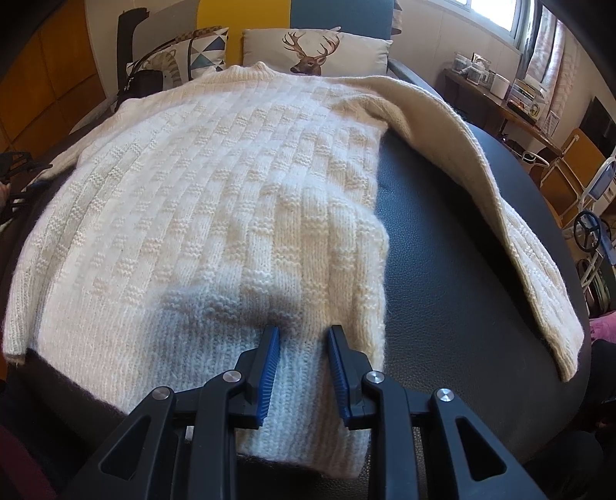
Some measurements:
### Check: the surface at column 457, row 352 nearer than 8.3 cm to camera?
Nope

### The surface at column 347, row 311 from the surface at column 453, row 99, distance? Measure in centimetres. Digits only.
133.5

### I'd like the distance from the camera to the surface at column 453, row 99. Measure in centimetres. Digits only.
78.8

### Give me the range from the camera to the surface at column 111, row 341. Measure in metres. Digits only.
0.098

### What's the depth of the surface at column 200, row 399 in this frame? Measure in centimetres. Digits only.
6.3

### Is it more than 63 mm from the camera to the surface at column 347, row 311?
Yep

